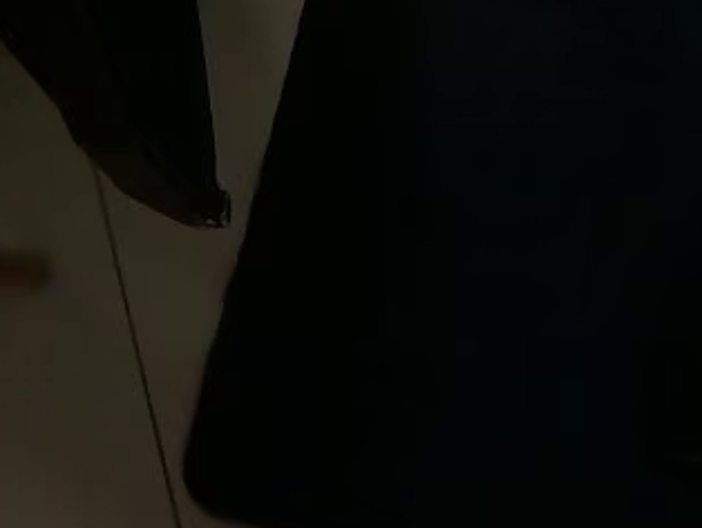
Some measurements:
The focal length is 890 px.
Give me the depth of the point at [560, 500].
64.4 centimeters, roughly.

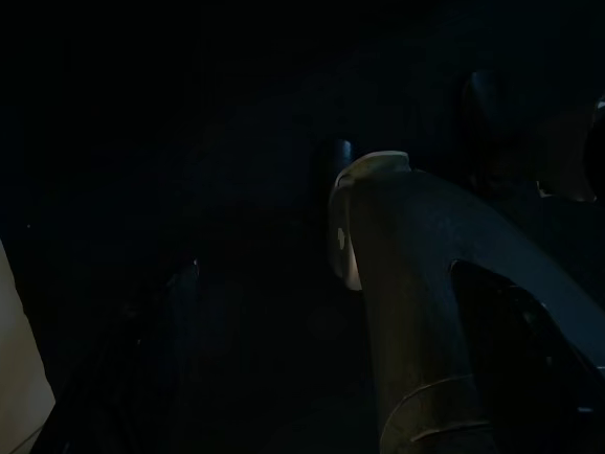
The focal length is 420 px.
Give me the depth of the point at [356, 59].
56.6 centimeters, roughly.

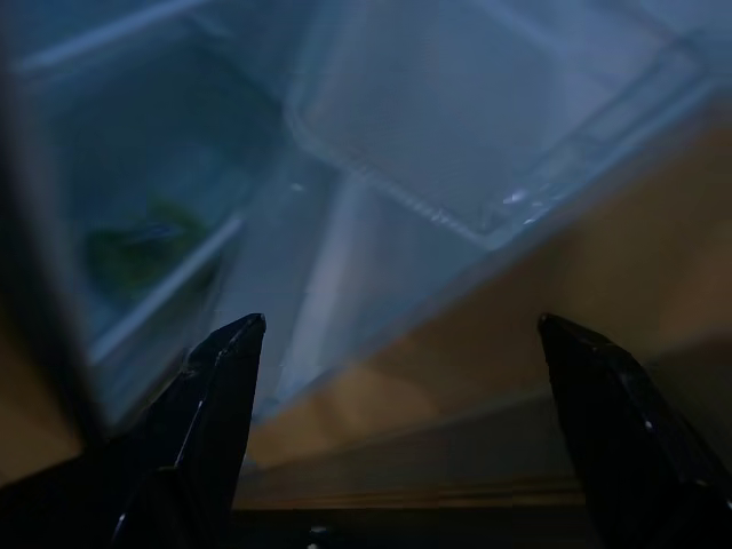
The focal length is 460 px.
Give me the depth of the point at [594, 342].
9.2 centimeters, roughly.

